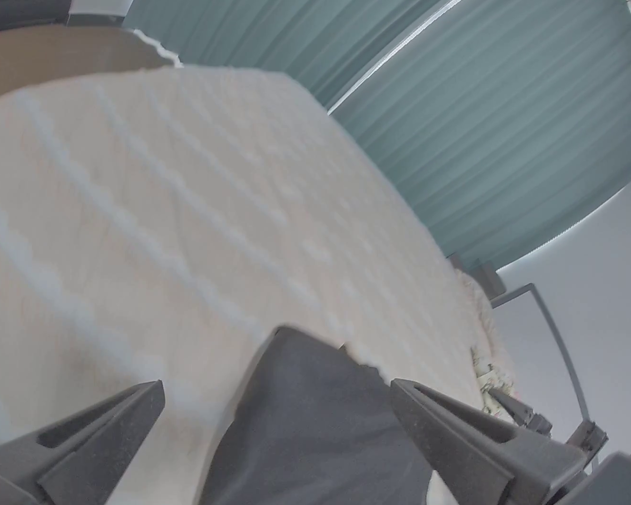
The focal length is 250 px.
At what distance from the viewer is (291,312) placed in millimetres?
236

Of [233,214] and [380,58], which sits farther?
[380,58]

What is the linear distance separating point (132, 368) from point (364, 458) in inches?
8.26

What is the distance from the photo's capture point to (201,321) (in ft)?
0.528

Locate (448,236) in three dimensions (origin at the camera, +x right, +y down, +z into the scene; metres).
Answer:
(1.028, -0.130, 1.815)

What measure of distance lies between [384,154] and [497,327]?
4.676 feet

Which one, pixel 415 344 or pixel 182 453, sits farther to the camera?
pixel 415 344

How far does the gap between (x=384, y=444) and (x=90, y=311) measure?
286 millimetres

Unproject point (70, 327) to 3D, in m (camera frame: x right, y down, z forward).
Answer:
(-0.135, 0.041, 0.093)

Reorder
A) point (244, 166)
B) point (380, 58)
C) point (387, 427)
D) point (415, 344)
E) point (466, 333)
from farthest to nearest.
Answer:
point (380, 58)
point (466, 333)
point (415, 344)
point (244, 166)
point (387, 427)

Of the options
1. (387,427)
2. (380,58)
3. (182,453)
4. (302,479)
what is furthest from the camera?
(380,58)

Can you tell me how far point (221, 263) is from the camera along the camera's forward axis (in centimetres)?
20.2

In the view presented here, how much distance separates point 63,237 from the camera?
4.24 inches

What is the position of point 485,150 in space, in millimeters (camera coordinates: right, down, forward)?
(1097, -645, 1381)

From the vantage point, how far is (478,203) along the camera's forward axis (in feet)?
5.271

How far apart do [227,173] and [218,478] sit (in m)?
0.288

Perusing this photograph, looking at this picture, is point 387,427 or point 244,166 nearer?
point 387,427

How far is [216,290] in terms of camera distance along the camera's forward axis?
0.605 ft

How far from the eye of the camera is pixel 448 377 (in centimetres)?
51.7

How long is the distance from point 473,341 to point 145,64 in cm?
220.0

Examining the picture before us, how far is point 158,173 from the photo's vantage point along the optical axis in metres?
0.194

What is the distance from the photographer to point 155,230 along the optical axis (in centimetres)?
16.7

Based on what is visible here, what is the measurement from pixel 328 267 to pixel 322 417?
7.55 inches
